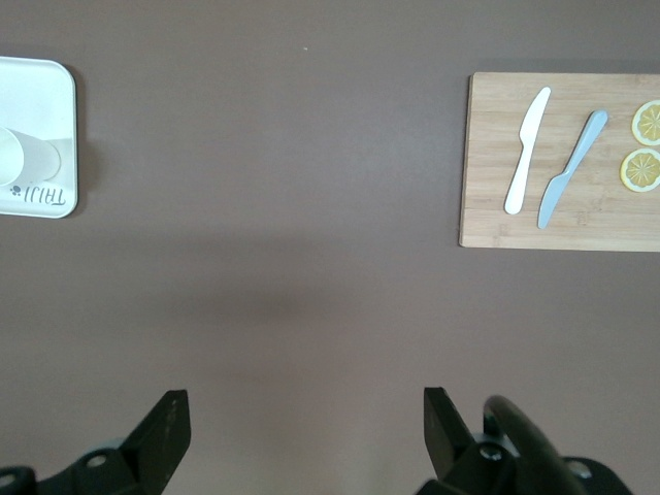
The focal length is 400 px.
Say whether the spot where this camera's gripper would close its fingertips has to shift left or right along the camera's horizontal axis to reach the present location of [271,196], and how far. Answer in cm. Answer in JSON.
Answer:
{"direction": "left", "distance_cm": 7.7}

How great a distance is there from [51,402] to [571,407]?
82.5 cm

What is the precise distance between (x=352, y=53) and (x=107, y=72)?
34.7cm

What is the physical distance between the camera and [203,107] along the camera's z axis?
1.852 feet

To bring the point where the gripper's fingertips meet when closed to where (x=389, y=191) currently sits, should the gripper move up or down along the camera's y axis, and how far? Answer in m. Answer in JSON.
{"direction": "up", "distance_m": 0.143}

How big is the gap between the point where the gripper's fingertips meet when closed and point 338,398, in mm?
491

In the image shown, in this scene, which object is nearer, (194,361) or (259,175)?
(259,175)

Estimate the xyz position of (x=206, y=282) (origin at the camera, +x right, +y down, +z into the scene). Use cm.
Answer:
(-18.9, 5.0, 60.1)

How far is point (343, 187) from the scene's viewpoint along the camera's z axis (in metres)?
0.575

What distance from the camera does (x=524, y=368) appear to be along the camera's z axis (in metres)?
0.606

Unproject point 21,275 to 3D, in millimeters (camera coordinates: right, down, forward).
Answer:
(-479, 41, 608)

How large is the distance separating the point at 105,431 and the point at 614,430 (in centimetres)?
80.8

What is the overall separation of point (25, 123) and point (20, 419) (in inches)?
18.44

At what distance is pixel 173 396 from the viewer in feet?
0.465

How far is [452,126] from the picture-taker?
0.558 meters

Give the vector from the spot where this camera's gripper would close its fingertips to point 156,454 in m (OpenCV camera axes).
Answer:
(-0.043, 0.003, -0.043)

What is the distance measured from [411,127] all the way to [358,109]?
0.079 m

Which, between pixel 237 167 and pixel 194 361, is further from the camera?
pixel 194 361

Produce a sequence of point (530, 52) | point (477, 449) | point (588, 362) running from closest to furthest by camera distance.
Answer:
point (477, 449)
point (530, 52)
point (588, 362)

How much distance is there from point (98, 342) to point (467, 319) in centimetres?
57.1

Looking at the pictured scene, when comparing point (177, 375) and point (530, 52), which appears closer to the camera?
point (530, 52)

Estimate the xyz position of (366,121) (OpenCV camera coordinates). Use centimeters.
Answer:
(4.8, -18.0, 56.1)

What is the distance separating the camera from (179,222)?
589 mm

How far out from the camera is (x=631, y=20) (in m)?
0.531

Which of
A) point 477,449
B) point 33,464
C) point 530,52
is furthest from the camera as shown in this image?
point 33,464

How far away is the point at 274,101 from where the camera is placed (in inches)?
22.08

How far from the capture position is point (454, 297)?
59.4cm
